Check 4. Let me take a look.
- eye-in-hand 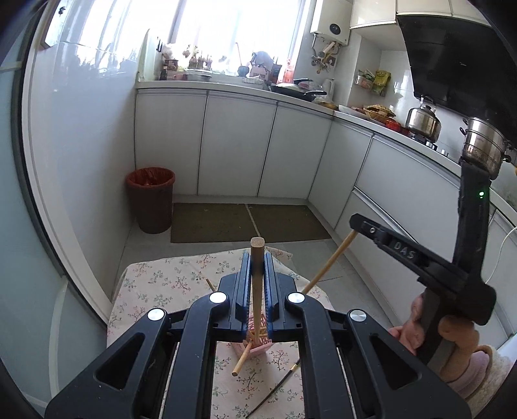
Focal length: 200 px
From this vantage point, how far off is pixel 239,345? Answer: 0.32 m.
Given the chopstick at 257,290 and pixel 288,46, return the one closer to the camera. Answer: The chopstick at 257,290.
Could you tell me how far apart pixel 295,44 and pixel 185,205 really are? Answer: 1.66 m.
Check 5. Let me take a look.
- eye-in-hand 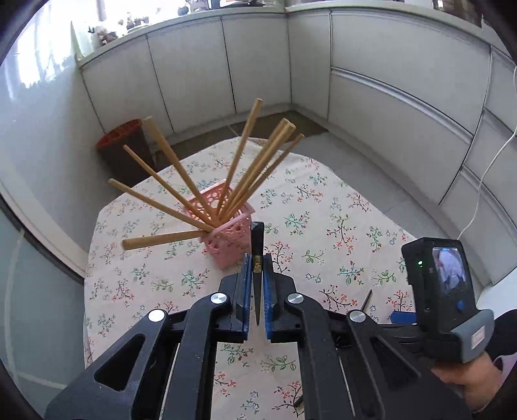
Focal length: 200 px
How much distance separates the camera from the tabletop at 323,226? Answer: 0.34 m.
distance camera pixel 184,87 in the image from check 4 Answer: 0.83 m.
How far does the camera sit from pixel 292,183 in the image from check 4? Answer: 1.38 m.
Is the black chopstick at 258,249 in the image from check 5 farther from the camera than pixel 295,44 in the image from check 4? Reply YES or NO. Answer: NO.
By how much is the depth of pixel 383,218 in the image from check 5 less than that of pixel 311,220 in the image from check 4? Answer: 1.07 m.
